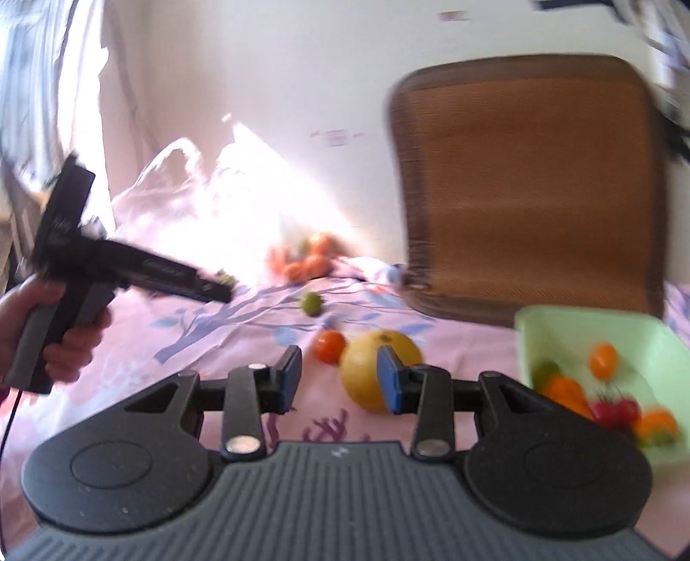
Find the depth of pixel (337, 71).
I'd estimate 0.42 m.
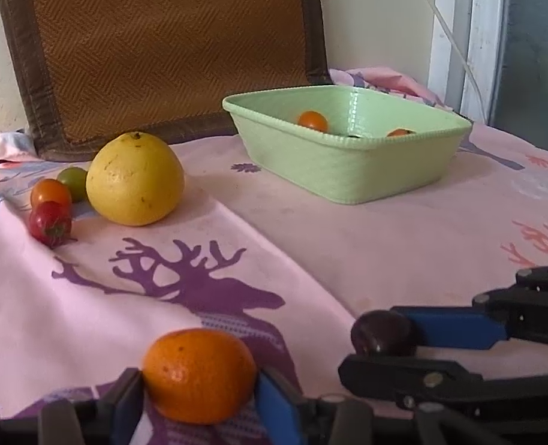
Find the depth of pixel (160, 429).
I'd estimate 0.15 m.
